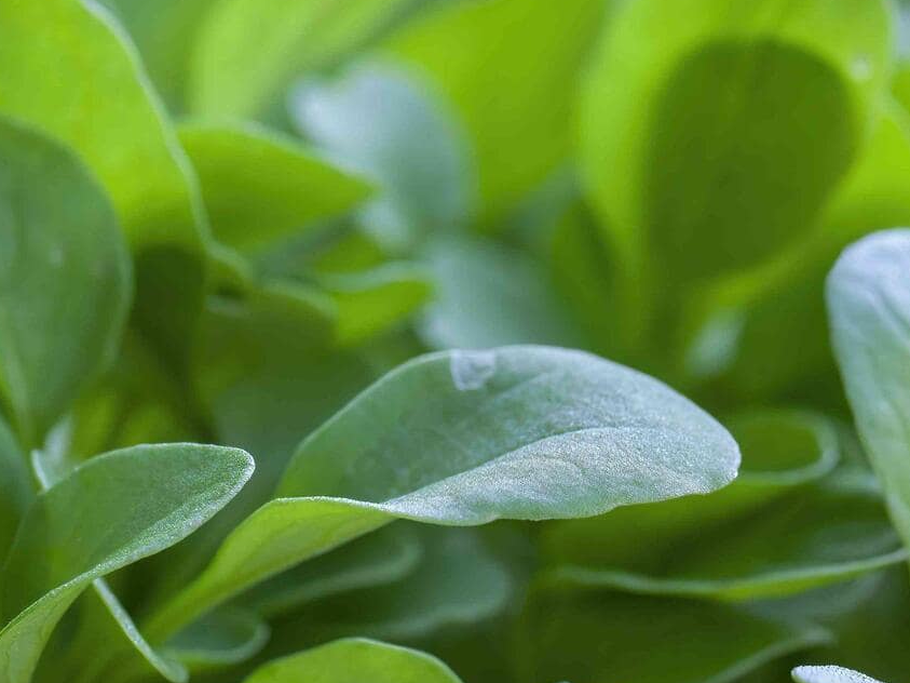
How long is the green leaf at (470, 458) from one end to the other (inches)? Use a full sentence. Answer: Tip to tip, the green leaf at (470, 458) measures about 2.0 inches.
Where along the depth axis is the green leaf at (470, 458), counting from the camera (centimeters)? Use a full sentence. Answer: The z-distance from the camera to the green leaf at (470, 458) is 21.2 centimeters.
